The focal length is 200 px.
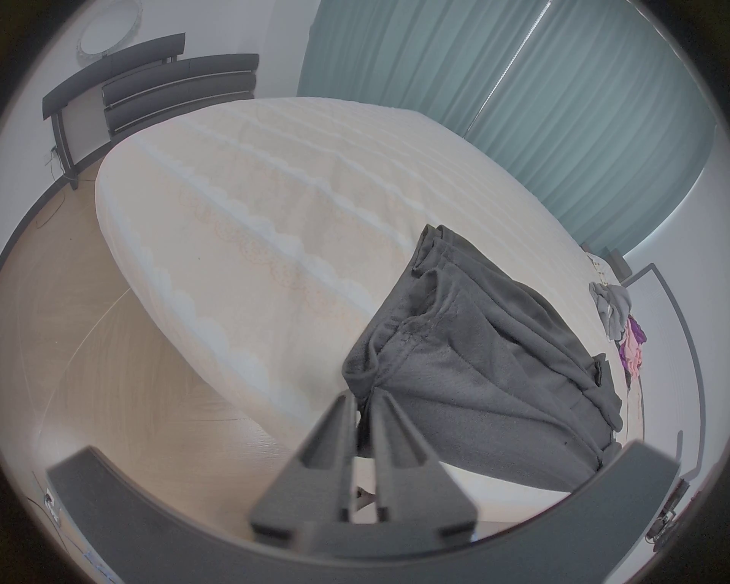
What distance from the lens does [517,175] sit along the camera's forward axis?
1.09m

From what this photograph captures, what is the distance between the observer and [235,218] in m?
0.13

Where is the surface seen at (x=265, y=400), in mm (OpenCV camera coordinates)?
(-53, 58, 90)

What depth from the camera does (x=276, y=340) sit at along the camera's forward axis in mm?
100

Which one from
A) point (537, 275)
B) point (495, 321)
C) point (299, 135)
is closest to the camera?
point (495, 321)

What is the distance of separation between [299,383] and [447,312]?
0.10 m

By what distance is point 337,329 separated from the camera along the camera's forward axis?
114 mm

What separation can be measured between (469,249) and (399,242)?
74mm

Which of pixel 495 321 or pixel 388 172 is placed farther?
pixel 388 172

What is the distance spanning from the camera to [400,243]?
17.3 centimetres

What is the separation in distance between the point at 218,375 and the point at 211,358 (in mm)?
11

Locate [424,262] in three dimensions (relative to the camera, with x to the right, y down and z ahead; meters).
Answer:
(0.048, -0.024, 0.155)

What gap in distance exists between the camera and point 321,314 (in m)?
0.12

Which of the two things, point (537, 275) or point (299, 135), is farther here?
point (537, 275)

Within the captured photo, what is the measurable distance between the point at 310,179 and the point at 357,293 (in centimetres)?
13.1

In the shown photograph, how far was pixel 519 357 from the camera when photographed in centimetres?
14.3

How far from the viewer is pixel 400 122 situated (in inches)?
19.61

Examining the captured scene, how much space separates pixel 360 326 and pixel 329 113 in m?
0.47

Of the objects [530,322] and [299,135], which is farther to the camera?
[299,135]

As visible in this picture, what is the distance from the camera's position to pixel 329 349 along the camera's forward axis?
0.11 m

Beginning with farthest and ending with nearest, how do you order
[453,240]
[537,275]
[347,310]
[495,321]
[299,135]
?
[537,275], [299,135], [453,240], [495,321], [347,310]

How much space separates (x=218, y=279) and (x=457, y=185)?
391mm

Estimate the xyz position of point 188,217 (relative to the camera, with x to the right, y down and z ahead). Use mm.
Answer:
(-132, -56, 111)
